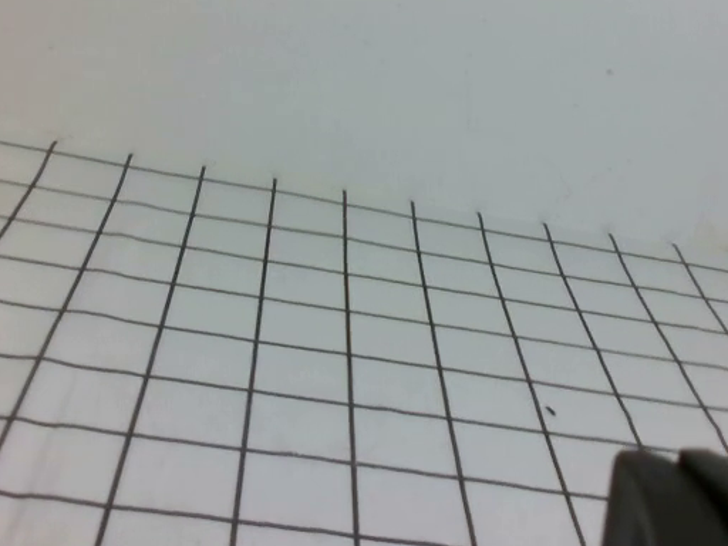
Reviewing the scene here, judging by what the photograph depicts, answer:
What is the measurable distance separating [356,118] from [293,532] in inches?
11.58

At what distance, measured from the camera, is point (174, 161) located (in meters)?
0.570

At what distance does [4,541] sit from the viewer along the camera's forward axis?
1.044 ft

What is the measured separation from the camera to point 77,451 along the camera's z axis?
360 mm

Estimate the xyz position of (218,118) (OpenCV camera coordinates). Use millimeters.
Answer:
(-94, -100, 552)

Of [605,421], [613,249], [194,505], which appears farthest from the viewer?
[613,249]

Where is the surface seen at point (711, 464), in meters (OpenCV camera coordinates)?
(0.043, 0.024, 0.109)

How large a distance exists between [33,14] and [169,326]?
210 millimetres

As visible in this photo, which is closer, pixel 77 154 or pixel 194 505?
pixel 194 505

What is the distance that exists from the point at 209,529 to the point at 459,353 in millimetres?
189

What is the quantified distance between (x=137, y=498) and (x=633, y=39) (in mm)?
401

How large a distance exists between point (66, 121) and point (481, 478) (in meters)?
0.343

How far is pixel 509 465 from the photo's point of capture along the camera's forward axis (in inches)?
16.56

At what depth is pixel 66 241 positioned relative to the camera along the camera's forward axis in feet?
1.566

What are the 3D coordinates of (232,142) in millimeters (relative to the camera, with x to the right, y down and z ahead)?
(-87, -86, 565)

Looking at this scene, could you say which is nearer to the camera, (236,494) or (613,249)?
(236,494)

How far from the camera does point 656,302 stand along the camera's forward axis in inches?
22.91

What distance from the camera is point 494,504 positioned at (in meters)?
0.397

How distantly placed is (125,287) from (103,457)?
119mm

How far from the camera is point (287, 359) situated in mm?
443

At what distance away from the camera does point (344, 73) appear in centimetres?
53.8

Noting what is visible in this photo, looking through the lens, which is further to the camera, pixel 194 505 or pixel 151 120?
pixel 151 120

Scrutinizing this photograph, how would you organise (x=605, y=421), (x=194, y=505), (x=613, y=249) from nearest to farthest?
(x=194, y=505) → (x=605, y=421) → (x=613, y=249)
